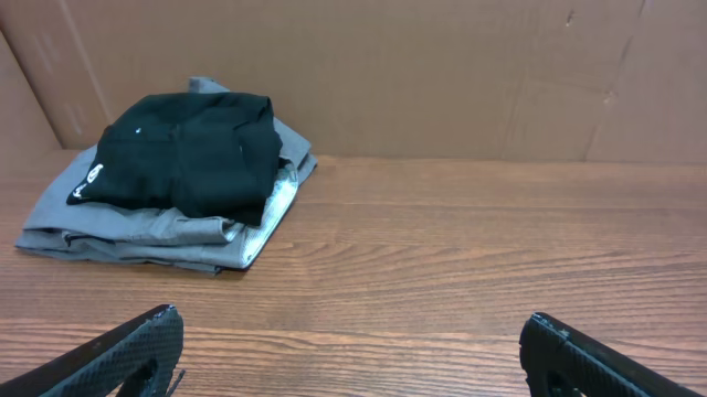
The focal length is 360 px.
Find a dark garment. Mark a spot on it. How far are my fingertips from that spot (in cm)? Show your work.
Where the fingertips would meet: pixel (350, 326), depth: about 9.5 cm
Dark garment: pixel (188, 154), depth: about 37.6 cm
Forward = object depth - fingertip depth = 37.6 - 9.5 = 28.1 cm
Right of the fingertips: about -17.4 cm
Down from the fingertips: about -8.1 cm
Distance = sqrt(forward^2 + right^2 + down^2) = sqrt(28.1^2 + (-17.4)^2 + (-8.1)^2) = 34.0 cm
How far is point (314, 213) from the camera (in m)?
0.460
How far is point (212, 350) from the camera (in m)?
0.282
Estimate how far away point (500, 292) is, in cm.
34.0
